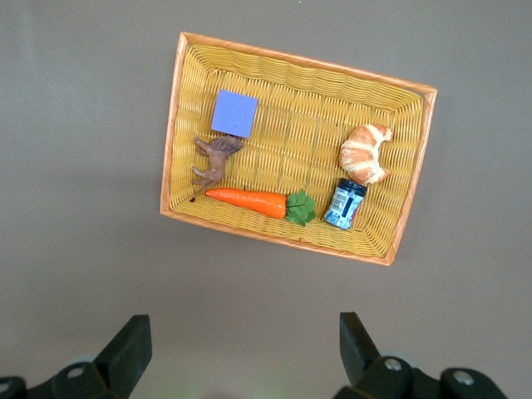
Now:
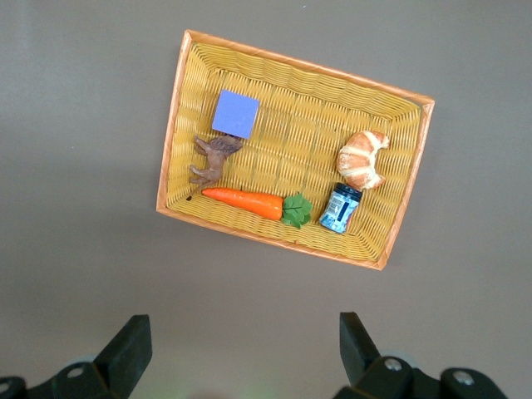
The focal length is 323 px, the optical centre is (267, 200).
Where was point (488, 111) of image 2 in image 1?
[495, 98]
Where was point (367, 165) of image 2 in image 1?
[370, 158]
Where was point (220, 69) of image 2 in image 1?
[218, 69]
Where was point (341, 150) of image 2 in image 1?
[343, 145]
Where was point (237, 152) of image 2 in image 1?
[238, 152]
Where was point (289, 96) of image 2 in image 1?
[288, 92]
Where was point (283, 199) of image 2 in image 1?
[286, 197]
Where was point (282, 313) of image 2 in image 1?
[291, 312]
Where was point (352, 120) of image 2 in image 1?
[353, 114]
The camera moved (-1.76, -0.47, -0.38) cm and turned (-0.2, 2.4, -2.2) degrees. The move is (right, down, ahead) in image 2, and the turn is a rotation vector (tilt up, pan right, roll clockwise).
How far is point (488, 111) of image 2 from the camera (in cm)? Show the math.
Match in image 1: (495, 98)
Lens distortion: small
Without the rotation = (495, 98) rotated by (0.2, -2.4, 2.2) degrees = (479, 108)
Disparity in x = 479 − 488 = -9 px, too small to triangulate
Depth ≈ 54.7 cm
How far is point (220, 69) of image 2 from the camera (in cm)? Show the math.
Match in image 1: (218, 69)
Lens distortion: small
Without the rotation = (218, 69) rotated by (0.2, -2.4, 2.2) degrees = (209, 65)
Disparity in x = 209 − 220 = -11 px
Pixels from centre = 209 − 267 = -58 px
Depth = (focal length × move right − pixels from centre × move ahead) ÷ disparity = (323 × (-1.76) − (-58) × (-0.38)) ÷ (-11) = (-568.48 − 22.04) ÷ (-11) = -590.52 ÷ (-11) = 53.7 cm
